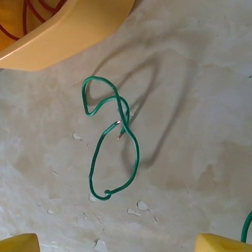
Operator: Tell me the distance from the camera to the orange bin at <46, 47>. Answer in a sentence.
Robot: The camera is separated from the orange bin at <46, 47> by 17.8 centimeters.
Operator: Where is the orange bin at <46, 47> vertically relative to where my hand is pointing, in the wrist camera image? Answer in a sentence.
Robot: For the arm to point straight at the orange bin at <46, 47>, its up/down shift in the gripper's own frame is 5.7 centimeters up.
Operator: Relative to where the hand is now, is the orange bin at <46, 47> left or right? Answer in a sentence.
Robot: Compared with the jaws, the orange bin at <46, 47> is off to the left.
